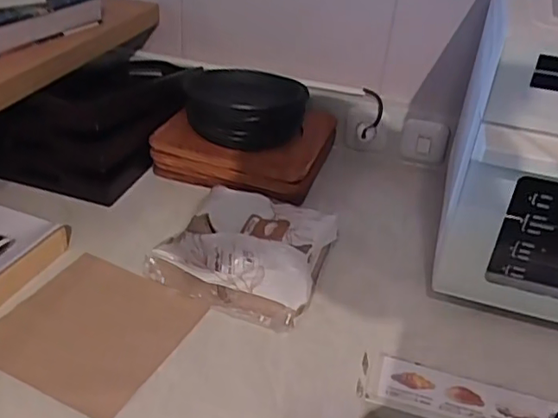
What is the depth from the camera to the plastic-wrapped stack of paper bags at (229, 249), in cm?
81.0
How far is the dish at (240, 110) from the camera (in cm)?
99.9
